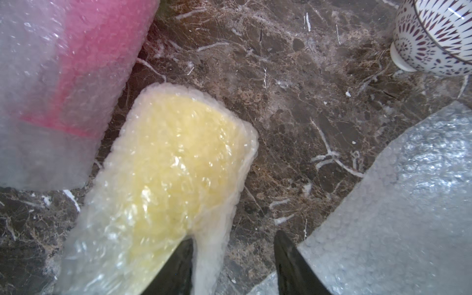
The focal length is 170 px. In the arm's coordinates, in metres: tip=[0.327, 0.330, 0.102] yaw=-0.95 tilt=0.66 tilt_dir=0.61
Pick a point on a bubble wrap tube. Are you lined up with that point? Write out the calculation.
Bubble wrap tube: pixel (394, 259)
Where the gripper would land, going straight down: (235, 213)
Offset right in the image ≈ 0.165 m
Offset up in the image ≈ -0.041 m
Image right, in the arm's axes = (cos(yaw), sin(yaw)) = (cos(-0.95), sin(-0.95)) = (0.582, -0.813)
Image up, in the arm's axes = (-sin(yaw), cos(yaw)) = (0.813, 0.582)
Move = offset right * image right + offset up * image up = 0.165 * (0.582, -0.813) + (-0.041) * (0.813, 0.582) = (0.063, -0.158) m
Target = tip + move = (0.327, 0.330) + (0.063, -0.158) = (0.390, 0.172) m
Length of the move = sqrt(0.063^2 + (-0.158)^2) = 0.170 m
Lined up (within 0.02 m)? 0.170 >= 0.02, so no
